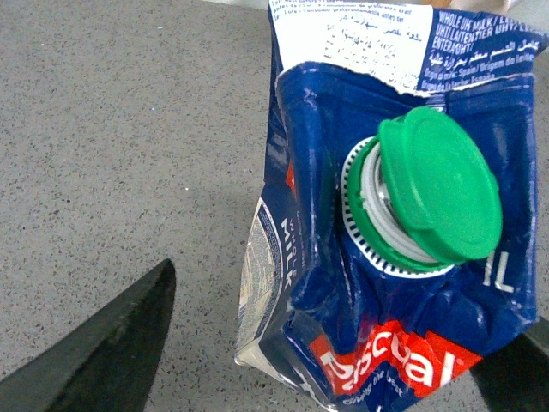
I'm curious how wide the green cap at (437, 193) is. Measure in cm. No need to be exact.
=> approximately 3 centimeters
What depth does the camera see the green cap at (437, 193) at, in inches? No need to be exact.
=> approximately 2 inches
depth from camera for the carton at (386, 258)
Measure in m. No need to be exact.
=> approximately 0.07 meters
